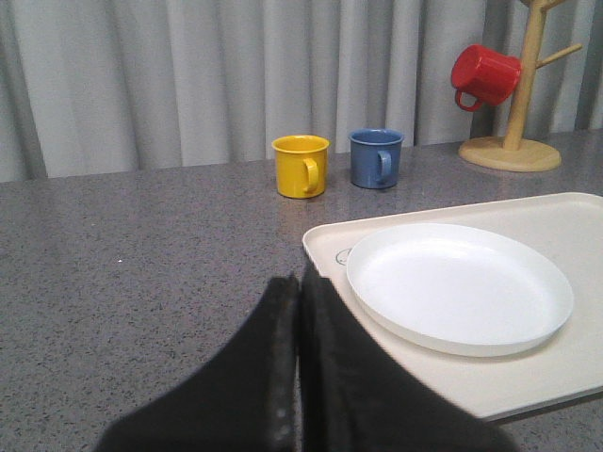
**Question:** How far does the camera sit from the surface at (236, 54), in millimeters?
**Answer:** 723mm

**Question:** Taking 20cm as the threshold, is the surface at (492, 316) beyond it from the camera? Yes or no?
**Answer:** yes

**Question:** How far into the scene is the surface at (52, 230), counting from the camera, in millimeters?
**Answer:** 543mm

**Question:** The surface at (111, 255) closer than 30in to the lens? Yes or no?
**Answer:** yes

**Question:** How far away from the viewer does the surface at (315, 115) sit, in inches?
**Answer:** 31.2in

